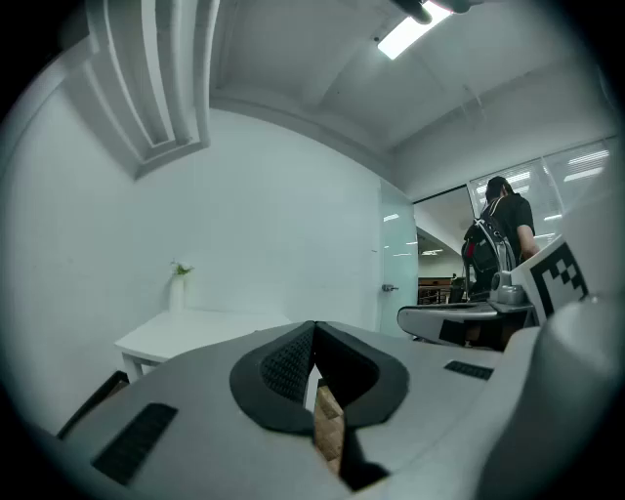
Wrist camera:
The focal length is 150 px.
point 405,282 / point 361,278 distance (m): 0.95
proximity winner point 414,267 vs point 424,235: point 414,267
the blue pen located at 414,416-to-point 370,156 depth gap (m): not visible
